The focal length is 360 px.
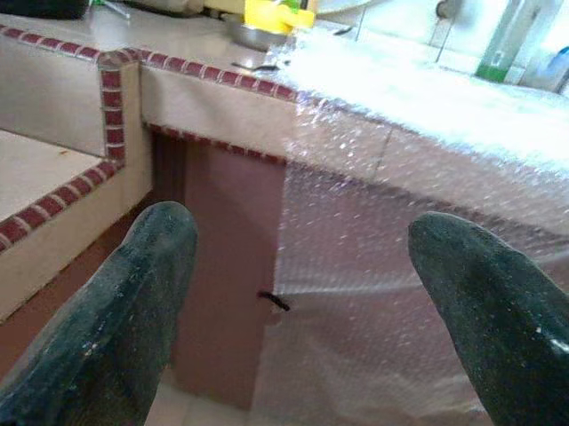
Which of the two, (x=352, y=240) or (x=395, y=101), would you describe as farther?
(x=352, y=240)

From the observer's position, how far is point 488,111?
0.35 metres

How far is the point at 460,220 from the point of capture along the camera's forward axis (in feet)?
0.30

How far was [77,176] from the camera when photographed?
35.1cm

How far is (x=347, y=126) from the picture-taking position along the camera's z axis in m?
0.34

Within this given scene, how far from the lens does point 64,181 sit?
33.7 cm

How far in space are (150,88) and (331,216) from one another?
239 mm

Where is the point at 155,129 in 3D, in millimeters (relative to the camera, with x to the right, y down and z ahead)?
(-155, -96, 420)

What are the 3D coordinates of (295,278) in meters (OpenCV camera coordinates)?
(0.010, 0.083, 0.447)

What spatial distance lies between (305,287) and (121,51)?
0.34 metres

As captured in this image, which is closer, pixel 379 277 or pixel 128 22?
pixel 379 277

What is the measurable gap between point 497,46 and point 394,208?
1.937 feet

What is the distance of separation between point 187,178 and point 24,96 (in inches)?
7.58

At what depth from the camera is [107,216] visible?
1.311 ft

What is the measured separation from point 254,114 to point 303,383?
1.621ft

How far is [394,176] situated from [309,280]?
0.17 meters

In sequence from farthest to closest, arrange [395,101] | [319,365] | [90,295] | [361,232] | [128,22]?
[319,365], [128,22], [361,232], [395,101], [90,295]

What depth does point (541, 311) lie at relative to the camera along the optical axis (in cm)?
6.0

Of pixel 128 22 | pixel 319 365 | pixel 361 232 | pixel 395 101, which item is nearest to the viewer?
pixel 395 101

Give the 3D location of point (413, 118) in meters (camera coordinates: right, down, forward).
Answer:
(0.118, -0.087, 0.336)

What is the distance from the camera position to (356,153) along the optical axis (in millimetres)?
354

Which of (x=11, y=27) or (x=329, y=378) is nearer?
(x=11, y=27)

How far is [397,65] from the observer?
1.359ft
